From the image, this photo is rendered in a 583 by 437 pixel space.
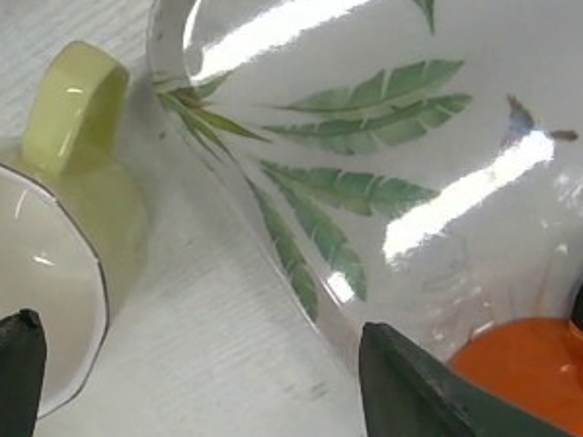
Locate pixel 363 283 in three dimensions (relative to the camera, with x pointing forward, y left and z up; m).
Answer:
(0.325, -0.030, -0.027)

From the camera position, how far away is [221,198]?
31.7cm

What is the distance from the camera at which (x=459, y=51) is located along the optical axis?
302mm

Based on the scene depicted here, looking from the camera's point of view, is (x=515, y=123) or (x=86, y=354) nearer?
(x=86, y=354)

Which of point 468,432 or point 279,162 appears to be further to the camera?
point 279,162

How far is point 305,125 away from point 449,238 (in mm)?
75

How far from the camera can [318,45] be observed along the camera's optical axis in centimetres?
30.3

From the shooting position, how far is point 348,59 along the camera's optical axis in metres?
0.304

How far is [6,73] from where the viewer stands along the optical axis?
0.311 meters

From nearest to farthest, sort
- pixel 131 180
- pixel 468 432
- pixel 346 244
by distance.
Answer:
pixel 468 432 → pixel 131 180 → pixel 346 244

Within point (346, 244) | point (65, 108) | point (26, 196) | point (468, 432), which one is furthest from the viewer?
point (346, 244)

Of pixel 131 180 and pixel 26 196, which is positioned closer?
pixel 26 196

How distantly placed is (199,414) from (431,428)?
26.1cm

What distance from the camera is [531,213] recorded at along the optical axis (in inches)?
12.42

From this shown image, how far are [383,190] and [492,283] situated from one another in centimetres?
6.0

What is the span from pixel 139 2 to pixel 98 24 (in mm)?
19

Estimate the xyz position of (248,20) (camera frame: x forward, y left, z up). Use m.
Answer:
(0.302, 0.017, 0.077)

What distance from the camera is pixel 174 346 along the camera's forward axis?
1.100ft

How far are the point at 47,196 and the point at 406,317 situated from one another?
17.4 centimetres

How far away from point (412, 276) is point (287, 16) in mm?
116

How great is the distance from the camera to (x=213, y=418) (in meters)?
0.343

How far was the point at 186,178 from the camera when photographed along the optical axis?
0.318 meters

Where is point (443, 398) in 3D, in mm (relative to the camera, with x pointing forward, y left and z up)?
(102, -20, -24)
